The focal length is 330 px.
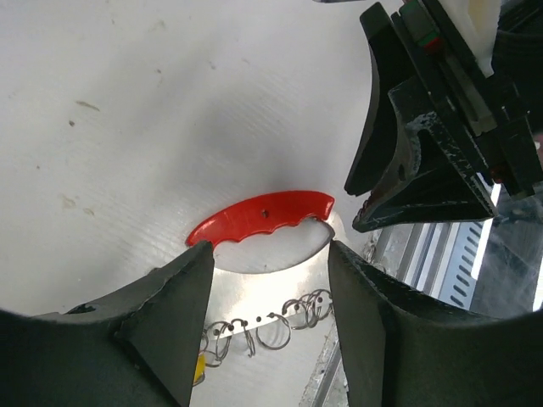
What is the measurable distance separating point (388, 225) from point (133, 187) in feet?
0.551

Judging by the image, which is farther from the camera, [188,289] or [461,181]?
[461,181]

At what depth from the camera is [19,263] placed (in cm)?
19.0

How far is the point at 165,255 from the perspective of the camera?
0.722 ft

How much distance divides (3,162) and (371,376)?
0.752 ft

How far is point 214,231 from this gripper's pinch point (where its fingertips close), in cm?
9.2

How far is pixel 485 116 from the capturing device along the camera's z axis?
0.347 feet

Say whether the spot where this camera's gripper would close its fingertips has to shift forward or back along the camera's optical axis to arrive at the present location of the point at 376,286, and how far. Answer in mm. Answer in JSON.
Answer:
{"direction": "back", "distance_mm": 58}

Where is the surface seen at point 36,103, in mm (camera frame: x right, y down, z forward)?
(-152, -67, 211)

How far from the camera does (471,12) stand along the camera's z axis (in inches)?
4.28

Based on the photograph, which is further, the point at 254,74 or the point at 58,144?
the point at 254,74

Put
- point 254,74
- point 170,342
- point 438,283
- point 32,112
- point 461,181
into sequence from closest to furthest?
point 170,342, point 461,181, point 32,112, point 254,74, point 438,283

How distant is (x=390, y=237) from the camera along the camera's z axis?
0.296 meters

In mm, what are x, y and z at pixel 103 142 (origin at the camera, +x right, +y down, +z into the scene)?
(-112, -43, 221)

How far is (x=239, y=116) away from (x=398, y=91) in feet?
0.531

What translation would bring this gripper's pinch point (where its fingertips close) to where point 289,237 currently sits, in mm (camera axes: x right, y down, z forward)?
(14, 6, 106)

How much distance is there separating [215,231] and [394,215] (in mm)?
118

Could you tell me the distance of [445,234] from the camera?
0.320m

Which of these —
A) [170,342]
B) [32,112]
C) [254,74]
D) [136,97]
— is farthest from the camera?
[254,74]

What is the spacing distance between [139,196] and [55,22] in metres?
0.135

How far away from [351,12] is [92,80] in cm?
25.9

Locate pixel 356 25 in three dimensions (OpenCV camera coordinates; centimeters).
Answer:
(8.6, -18.5, 33.5)

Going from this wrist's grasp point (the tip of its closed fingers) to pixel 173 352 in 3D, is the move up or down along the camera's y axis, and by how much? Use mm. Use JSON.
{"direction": "down", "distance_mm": 22}

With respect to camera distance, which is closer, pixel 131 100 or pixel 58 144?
pixel 58 144

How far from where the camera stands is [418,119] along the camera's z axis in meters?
0.114

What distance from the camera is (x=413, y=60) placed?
12.0 centimetres

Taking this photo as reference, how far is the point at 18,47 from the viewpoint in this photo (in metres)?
0.215
